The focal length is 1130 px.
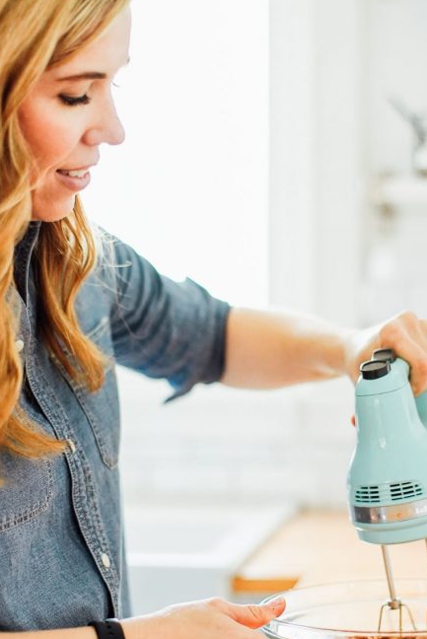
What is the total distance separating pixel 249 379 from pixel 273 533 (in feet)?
2.34

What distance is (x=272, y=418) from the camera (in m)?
2.61

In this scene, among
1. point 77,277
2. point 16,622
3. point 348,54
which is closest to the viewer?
point 16,622

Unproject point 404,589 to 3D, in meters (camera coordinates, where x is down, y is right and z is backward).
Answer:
(0.32, 0.23, -1.34)

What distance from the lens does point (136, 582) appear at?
201cm

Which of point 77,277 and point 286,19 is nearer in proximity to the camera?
point 77,277

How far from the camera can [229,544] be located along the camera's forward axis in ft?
6.92

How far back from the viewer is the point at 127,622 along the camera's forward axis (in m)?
1.07

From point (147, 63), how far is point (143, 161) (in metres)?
0.23

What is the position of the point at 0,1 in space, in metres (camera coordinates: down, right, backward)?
(-0.30, -0.20, -1.10)

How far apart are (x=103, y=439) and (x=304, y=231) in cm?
132

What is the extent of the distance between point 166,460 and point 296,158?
0.76 metres

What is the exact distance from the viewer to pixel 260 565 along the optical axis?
2.00 m

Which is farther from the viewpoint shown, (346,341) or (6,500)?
(346,341)

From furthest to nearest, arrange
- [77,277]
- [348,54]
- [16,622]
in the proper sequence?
[348,54] > [77,277] > [16,622]

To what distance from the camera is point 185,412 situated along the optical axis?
2665 millimetres

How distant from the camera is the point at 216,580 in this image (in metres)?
1.93

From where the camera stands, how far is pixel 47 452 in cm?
120

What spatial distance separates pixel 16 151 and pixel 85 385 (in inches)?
12.8

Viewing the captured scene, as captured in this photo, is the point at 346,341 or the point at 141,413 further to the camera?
the point at 141,413

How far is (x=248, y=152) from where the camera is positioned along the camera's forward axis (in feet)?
8.81

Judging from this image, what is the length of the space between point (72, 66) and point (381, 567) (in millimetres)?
1131

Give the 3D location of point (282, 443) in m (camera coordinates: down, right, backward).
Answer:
(0.28, 0.16, -2.60)
